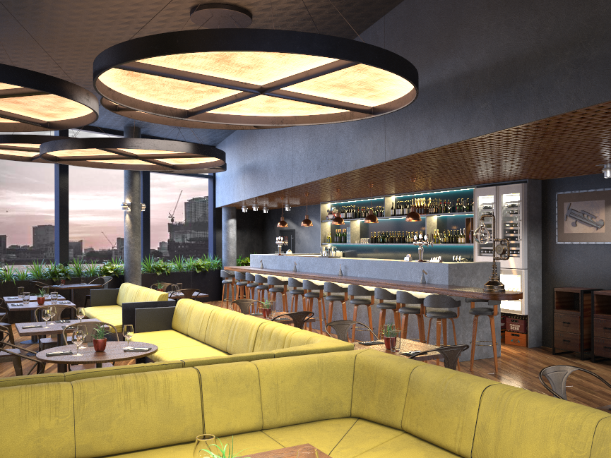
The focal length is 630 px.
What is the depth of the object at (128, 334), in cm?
571.0
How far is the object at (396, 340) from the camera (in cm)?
544.4
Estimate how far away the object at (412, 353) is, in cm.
533.3
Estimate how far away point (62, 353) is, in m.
5.404
